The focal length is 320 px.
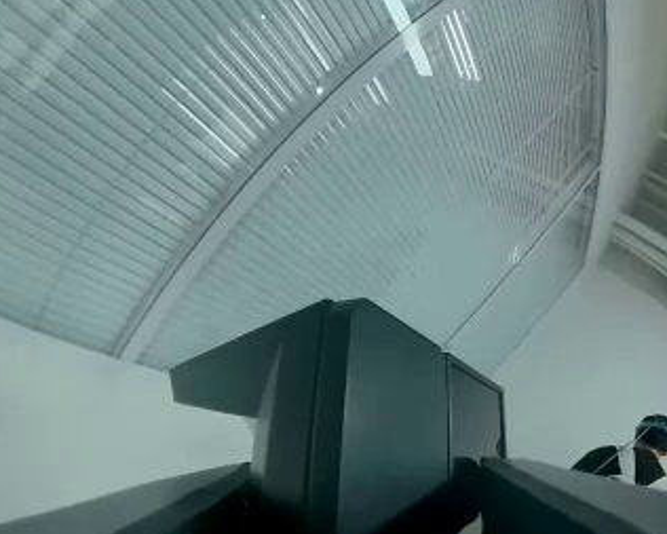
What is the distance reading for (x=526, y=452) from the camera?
165.8cm

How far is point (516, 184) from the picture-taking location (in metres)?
1.003

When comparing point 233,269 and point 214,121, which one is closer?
point 214,121

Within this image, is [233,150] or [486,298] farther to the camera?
[486,298]

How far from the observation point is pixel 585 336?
185.0 cm

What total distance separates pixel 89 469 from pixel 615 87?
1939 millimetres

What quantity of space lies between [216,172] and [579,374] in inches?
95.31

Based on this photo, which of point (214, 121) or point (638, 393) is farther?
point (638, 393)

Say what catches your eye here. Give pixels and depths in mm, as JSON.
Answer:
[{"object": "telephone", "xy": [368, 408], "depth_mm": 90}]

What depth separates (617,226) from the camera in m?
1.838

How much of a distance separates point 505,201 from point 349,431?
1139mm

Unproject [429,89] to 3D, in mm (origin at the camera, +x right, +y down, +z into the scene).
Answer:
(203, -398, 651)

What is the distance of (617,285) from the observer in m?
1.905

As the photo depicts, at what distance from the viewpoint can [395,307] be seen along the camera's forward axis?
3.251 feet

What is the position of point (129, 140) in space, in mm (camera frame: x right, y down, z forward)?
(-307, -196, 437)

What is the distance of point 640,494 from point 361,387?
3.52 inches

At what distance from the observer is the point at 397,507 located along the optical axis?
83mm

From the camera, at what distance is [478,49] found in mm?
649
